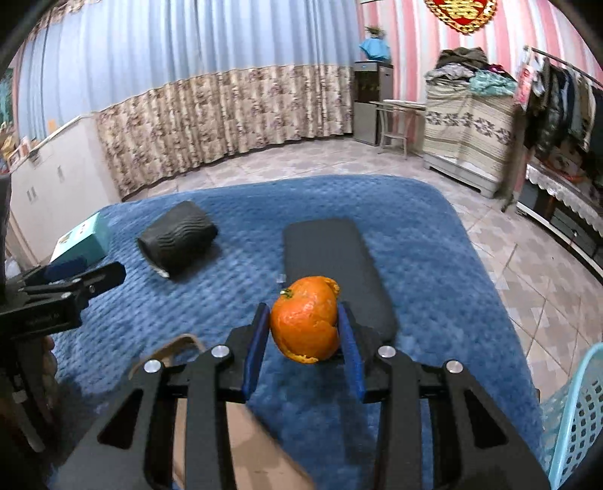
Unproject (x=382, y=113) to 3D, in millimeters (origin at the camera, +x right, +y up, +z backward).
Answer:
(853, 1435, -2082)

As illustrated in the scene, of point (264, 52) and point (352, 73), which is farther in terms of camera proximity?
point (352, 73)

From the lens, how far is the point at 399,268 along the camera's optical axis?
20.1cm

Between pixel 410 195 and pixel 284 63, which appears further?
pixel 284 63

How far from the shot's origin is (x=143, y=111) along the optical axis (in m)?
1.45

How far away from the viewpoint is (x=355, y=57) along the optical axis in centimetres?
203.9

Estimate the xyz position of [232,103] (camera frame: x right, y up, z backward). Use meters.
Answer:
(-0.678, 1.404, -1.873)

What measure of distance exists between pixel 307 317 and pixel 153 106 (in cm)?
231.0

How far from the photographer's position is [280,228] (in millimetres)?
265

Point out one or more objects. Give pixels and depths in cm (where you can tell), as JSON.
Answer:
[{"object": "flat black case", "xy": [332, 260], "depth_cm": 20.2}, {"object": "tan phone case", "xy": [241, 445]}, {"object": "blue blanket", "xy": [433, 264], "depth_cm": 19.9}]

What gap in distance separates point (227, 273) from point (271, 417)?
5.59 inches

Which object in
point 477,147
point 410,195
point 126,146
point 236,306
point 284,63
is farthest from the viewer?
point 284,63

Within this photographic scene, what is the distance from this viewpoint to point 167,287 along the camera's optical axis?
0.21 m

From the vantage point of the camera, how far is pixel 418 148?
2019 mm

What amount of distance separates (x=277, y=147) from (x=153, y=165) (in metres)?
1.33

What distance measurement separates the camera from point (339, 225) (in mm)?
242

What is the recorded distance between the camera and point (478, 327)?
5.56 inches

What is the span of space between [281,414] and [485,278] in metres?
0.22
